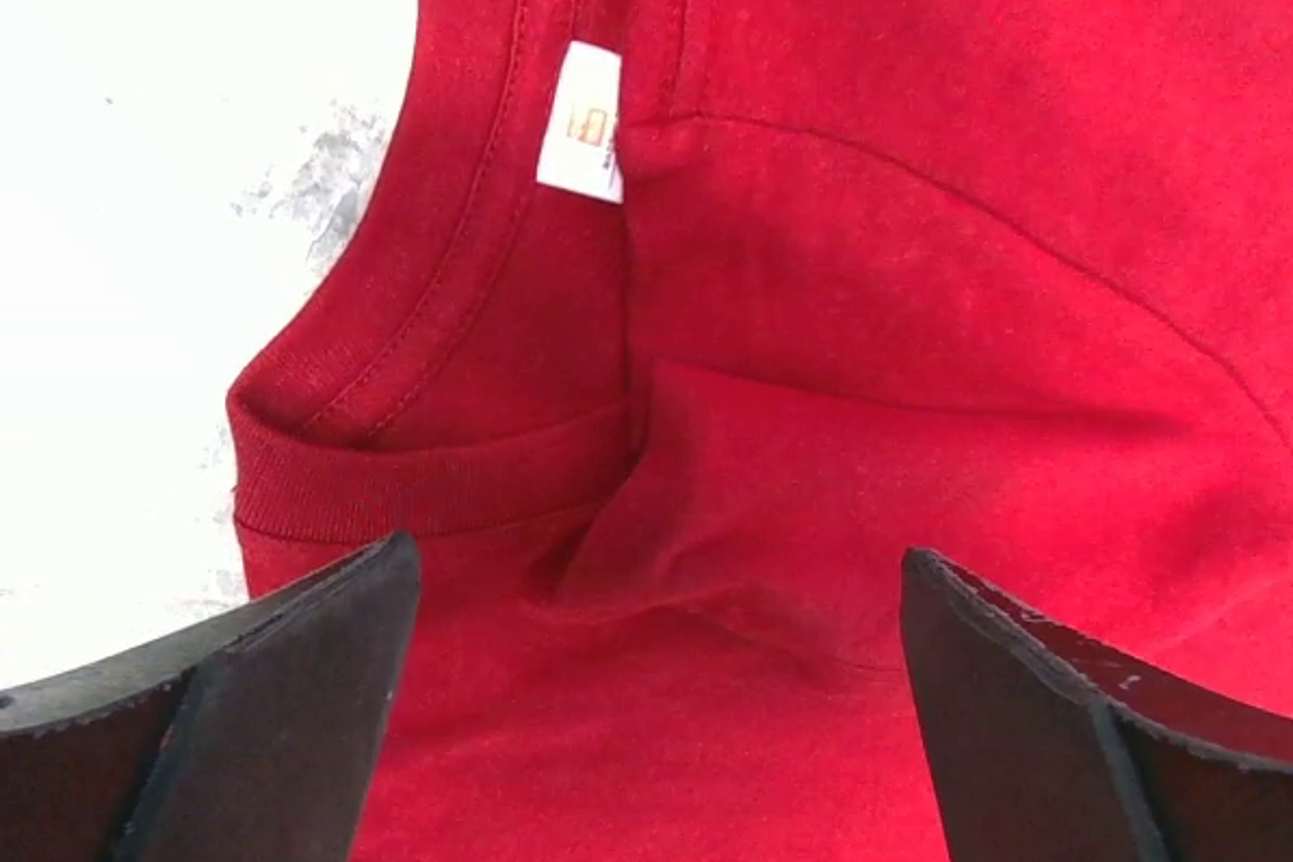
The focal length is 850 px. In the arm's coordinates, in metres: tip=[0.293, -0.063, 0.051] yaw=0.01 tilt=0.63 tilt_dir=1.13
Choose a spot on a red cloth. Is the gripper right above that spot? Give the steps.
Red cloth: pixel (988, 263)
Going straight down, the gripper lands at: (638, 534)
Error right in the image ≈ 0.084 m
Error up in the image ≈ 0.047 m
Image right, in the arm's axes = (cos(yaw), sin(yaw)) = (cos(0.01), sin(0.01)) = (1.000, 0.010)
Image up, in the arm's axes = (-sin(yaw), cos(yaw)) = (-0.010, 1.000)
Move = error right · image right + error up · image up = 0.084 · (1.000, 0.010) + 0.047 · (-0.010, 1.000) = (0.084, 0.048) m
Target = tip + move = (0.293, -0.063) + (0.084, 0.048) = (0.377, -0.015) m
Distance to move = √(0.084² + 0.048²) = 0.097 m
Lined up (within 0.02 m)? 0.097 ≥ 0.02, so no
